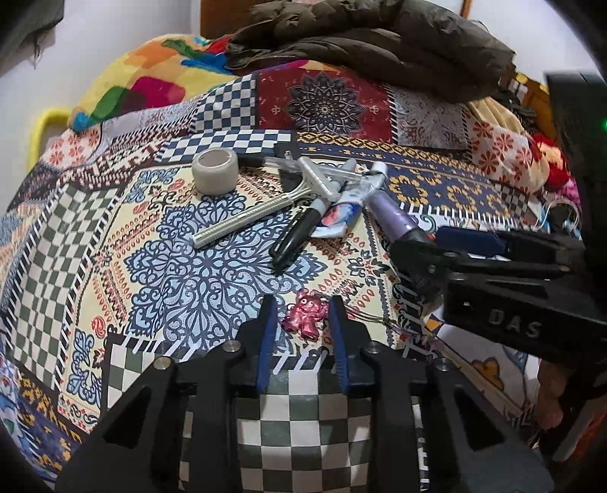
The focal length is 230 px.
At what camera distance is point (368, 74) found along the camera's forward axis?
0.284 meters

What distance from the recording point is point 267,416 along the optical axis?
0.092m

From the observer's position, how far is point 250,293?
131 millimetres

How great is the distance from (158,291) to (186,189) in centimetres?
9.6

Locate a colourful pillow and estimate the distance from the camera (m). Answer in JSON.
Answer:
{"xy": [152, 80], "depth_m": 0.315}

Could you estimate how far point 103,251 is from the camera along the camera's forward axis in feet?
0.449

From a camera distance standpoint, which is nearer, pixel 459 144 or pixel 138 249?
pixel 138 249

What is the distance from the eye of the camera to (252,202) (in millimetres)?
173

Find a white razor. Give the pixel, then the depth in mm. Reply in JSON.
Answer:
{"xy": [250, 216], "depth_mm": 155}

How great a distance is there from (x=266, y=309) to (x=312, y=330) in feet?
0.108

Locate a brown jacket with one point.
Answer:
(380, 41)

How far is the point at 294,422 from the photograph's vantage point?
91 mm

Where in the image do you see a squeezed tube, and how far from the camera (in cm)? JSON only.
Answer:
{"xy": [341, 212], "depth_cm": 16.2}

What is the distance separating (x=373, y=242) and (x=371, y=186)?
0.048m

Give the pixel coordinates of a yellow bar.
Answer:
(42, 125)

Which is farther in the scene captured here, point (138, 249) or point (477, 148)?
point (477, 148)

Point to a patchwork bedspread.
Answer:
(95, 235)

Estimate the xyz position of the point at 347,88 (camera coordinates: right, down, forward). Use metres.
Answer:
(0.067, -0.238, 0.294)

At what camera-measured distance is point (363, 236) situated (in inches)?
6.44

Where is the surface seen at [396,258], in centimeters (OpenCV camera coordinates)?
(5.8, 0.9, 13.7)

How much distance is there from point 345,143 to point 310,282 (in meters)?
0.172

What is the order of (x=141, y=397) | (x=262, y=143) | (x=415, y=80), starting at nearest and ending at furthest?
(x=141, y=397)
(x=262, y=143)
(x=415, y=80)

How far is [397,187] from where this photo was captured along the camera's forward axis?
0.202m
